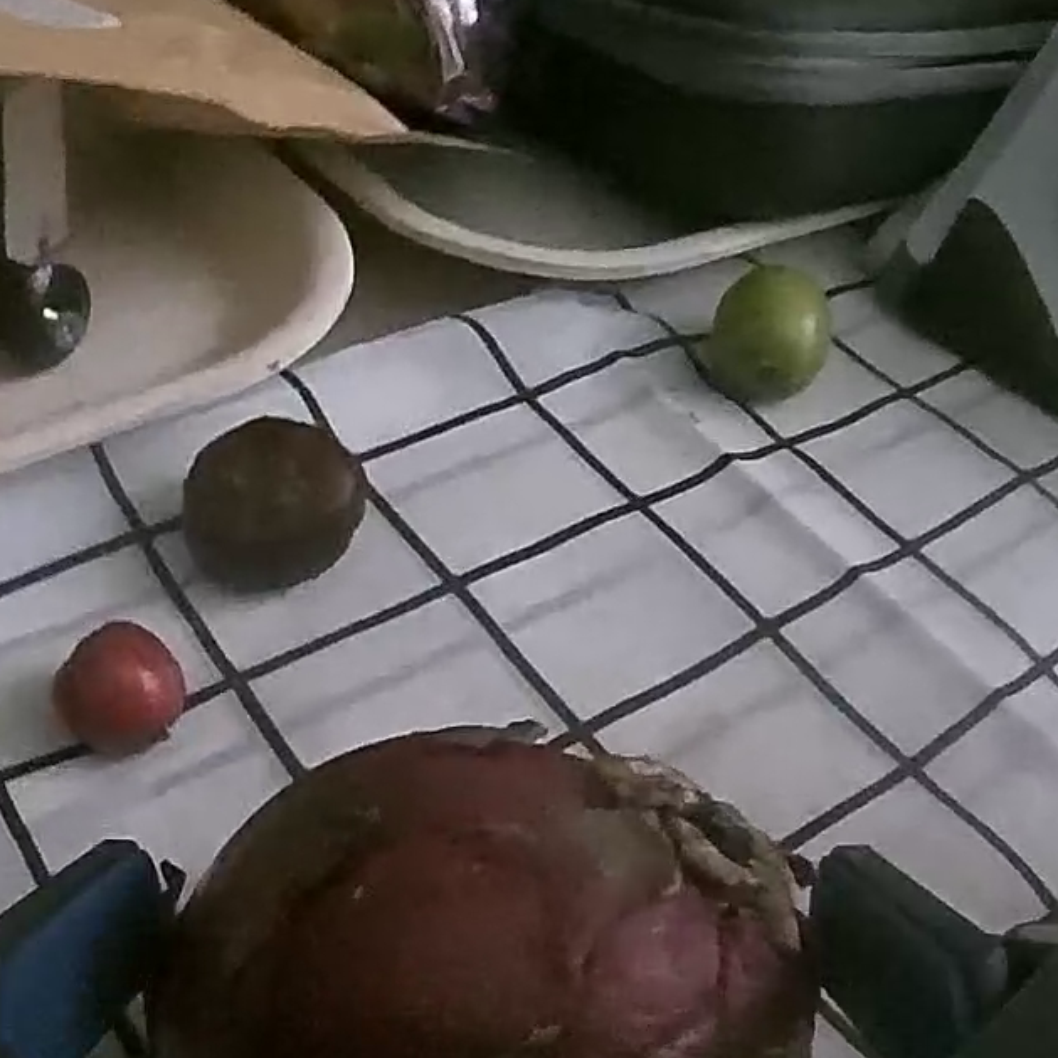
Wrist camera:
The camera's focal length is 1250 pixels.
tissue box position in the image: not found
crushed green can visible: no
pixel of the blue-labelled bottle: not in the image
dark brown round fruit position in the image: (276, 503)
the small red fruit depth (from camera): 19.7 cm
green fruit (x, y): (772, 330)
